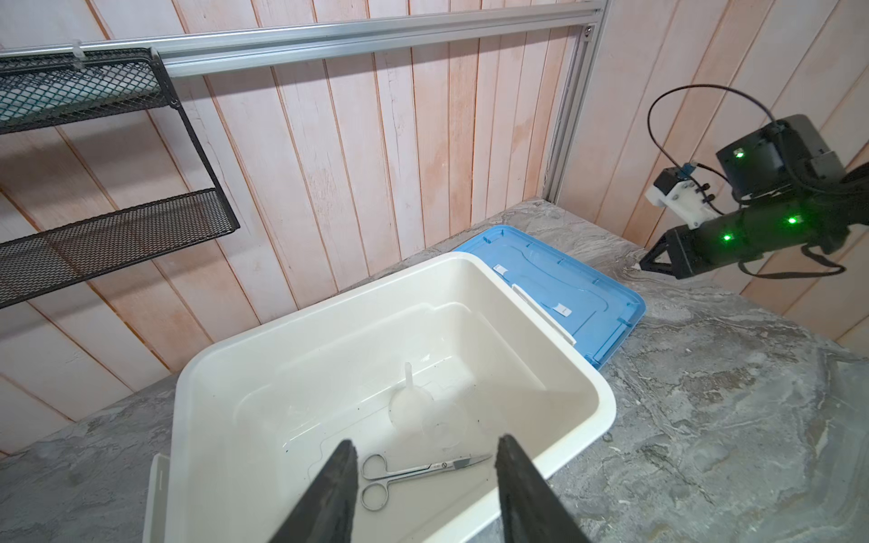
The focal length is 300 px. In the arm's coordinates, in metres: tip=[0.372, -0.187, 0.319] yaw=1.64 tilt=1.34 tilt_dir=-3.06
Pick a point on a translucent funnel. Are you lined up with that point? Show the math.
Translucent funnel: at (408, 399)
Where the gripper would land if lowered vertically: below the image
Error right in the image ≈ -0.037 m
Error up in the image ≈ 0.190 m
Image right, in the arm's axes = (cos(yaw), sin(yaw)) = (cos(1.64), sin(1.64)) = (-0.069, 0.998)
Image up, in the arm's axes = (-sin(yaw), cos(yaw)) = (-0.998, -0.069)
Move = error right · image right + error up · image up = -0.037 · (-0.069, 0.998) + 0.190 · (-0.998, -0.069) = (-0.187, -0.050) m
New position = tip + move = (0.372, -0.187) + (-0.187, -0.050) = (0.185, -0.237) m
Distance to move = √((-0.187)² + (-0.050)²) = 0.194 m
Lined up (within 0.02 m)? 0.194 ≥ 0.02, so no
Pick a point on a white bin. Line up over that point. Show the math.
White bin: at (607, 404)
Where the gripper would land if lowered vertically: below the image
Error right in the image ≈ 0.141 m
Error up in the image ≈ 0.086 m
Image right, in the arm's axes = (cos(yaw), sin(yaw)) = (cos(1.64), sin(1.64)) = (-0.069, 0.998)
Image up, in the arm's axes = (-sin(yaw), cos(yaw)) = (-0.998, -0.069)
Move = error right · image right + error up · image up = 0.141 · (-0.069, 0.998) + 0.086 · (-0.998, -0.069) = (-0.096, 0.135) m
New position = tip + move = (0.372, -0.187) + (-0.096, 0.135) = (0.276, -0.052) m
Distance to move = √((-0.096)² + 0.135²) = 0.166 m
Lined up before moving (within 0.02 m)? 0.166 ≥ 0.02, so no
